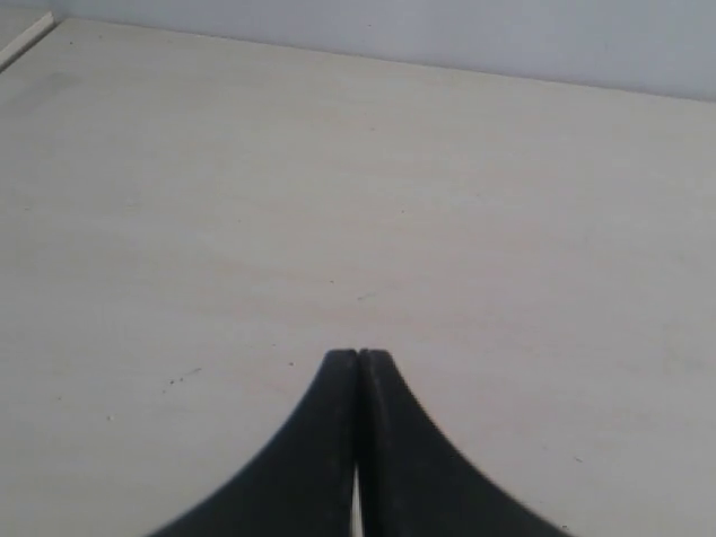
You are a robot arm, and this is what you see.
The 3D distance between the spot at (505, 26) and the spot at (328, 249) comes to 35.2 centimetres.
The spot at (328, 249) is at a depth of 39.0 centimetres.
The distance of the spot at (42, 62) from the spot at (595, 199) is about 52.7 centimetres.
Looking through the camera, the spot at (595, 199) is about 46.1 centimetres away.
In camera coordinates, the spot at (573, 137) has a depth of 52.8 centimetres.
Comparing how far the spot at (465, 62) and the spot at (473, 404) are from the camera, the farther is the spot at (465, 62).
